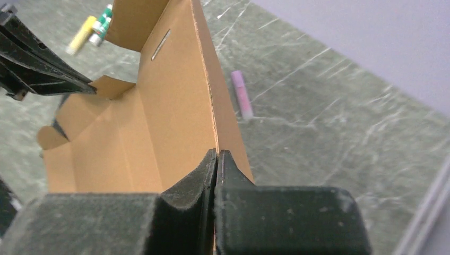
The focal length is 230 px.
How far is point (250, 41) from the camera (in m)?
0.572
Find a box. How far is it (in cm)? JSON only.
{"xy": [143, 128], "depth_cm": 34.4}
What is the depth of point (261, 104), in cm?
51.7
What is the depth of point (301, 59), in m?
0.549
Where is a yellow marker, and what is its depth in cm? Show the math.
Position in the image: (85, 32)
Edge pixels: (69, 54), (94, 17)
Apparent size = sqrt((94 - 69)^2 + (54 - 17)^2) = 45 px
Real size ≈ 11.4 cm
Distance from the camera = focal length * real size / apparent size = 230 * 11.4 / 45 = 58.3 cm
